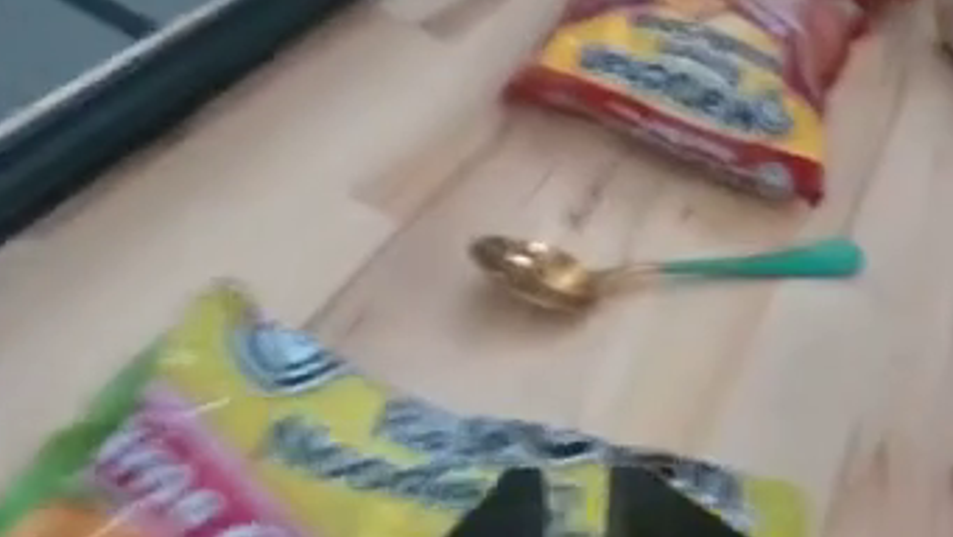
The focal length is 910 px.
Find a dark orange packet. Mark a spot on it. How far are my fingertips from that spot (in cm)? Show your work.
Where the fingertips would meet: at (587, 508), depth ≈ 11.0 cm
Dark orange packet: at (686, 60), depth ≈ 37.0 cm
Ahead = object depth − fingertip depth = 37.0 − 11.0 = 26.0 cm
Right of the fingertips ≈ 6.5 cm
Down from the fingertips ≈ -13.8 cm
Straight-line distance = √(ahead² + right² + down²) = √(26.0² + 6.5² + (-13.8)²) = 30.1 cm
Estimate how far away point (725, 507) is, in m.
0.278
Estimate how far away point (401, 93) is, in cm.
38.2
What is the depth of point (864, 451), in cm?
30.7
